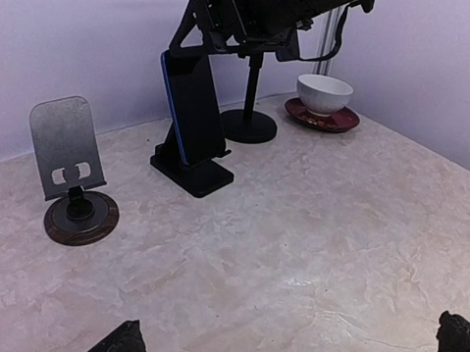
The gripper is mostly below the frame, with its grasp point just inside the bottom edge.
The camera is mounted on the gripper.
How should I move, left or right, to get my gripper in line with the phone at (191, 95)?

left

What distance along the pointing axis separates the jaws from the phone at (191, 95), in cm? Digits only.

34.9

